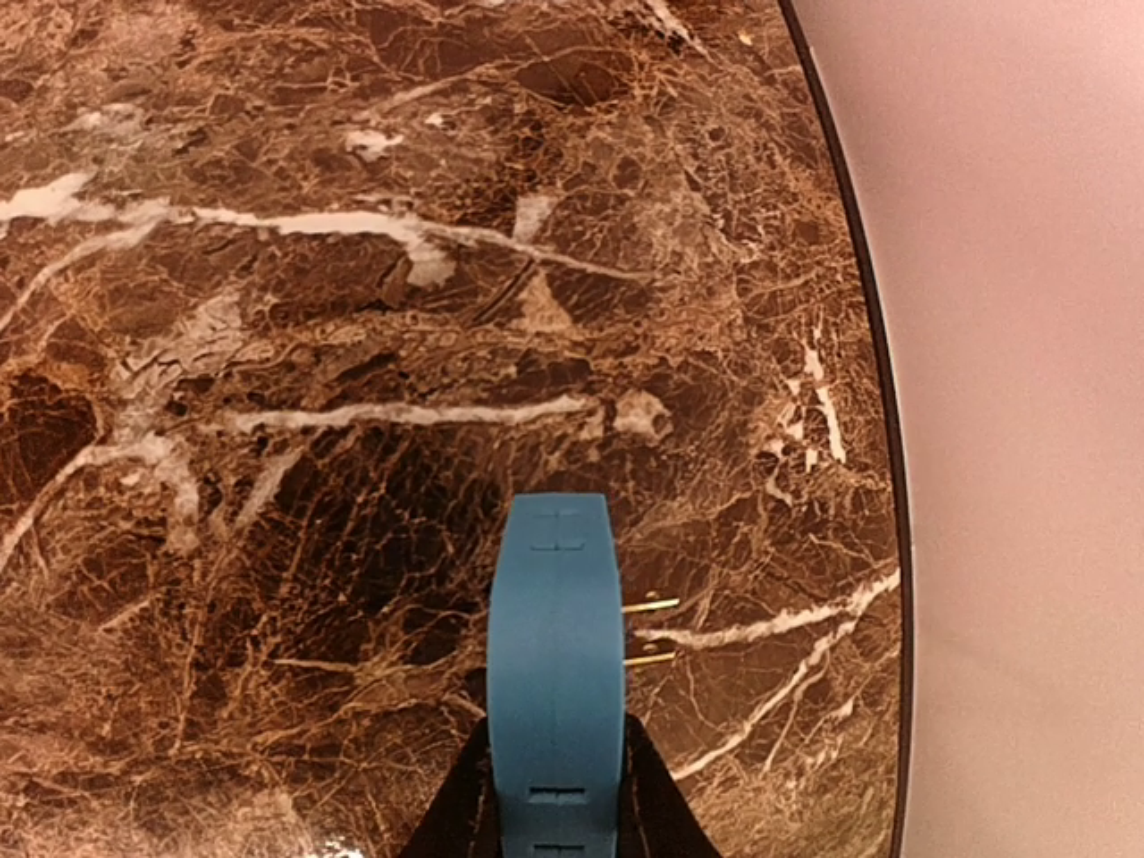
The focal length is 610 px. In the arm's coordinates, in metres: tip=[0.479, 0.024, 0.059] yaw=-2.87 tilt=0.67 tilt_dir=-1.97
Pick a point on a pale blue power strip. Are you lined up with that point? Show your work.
Pale blue power strip: at (558, 603)
Where the gripper would land, going straight down: (477, 668)
Offset right in the image ≈ -0.007 m (measured in the arm's xy plane; from this camera angle, the point appears right of the landing spot)
Offset up in the image ≈ 0.028 m
Image right, in the arm's axes = (cos(yaw), sin(yaw)) = (cos(-2.87), sin(-2.87)) = (-0.963, -0.268)
Image up, in the arm's axes = (-sin(yaw), cos(yaw)) = (0.268, -0.963)
Move = offset right × image right + offset up × image up = -0.007 × (-0.963, -0.268) + 0.028 × (0.268, -0.963) = (0.014, -0.025) m
New position = tip + move = (0.479, 0.024) + (0.014, -0.025) = (0.493, -0.001) m
Length of the move = √(0.014² + (-0.025)²) = 0.029 m
Lined up (within 0.02 m)? 0.029 ≥ 0.02, so no
